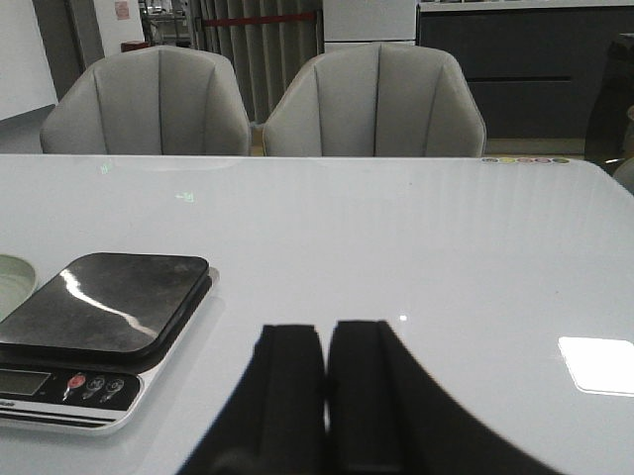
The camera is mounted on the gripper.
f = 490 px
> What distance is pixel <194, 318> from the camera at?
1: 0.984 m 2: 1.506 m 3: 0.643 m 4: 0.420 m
4: 0.420 m
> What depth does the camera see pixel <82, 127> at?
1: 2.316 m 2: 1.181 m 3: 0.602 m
2: 1.181 m
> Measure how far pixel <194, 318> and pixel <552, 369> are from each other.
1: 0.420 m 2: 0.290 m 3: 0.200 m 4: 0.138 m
2: 0.290 m
